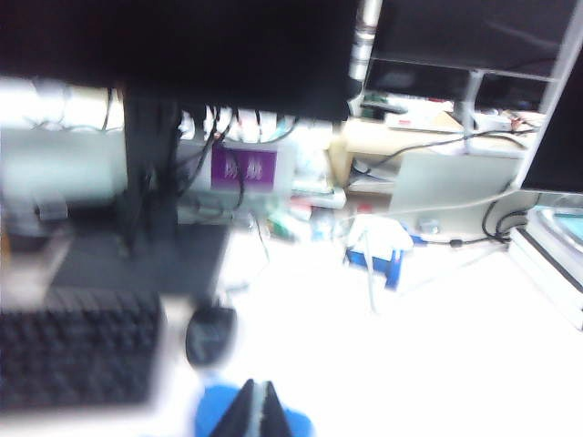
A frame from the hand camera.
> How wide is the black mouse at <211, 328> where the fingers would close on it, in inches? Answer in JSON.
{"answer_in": 2.2}
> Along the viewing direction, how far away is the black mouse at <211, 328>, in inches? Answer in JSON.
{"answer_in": 19.6}
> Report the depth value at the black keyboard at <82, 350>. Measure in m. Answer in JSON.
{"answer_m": 0.443}
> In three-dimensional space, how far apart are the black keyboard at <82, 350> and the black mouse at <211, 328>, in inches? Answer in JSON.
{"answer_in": 5.4}
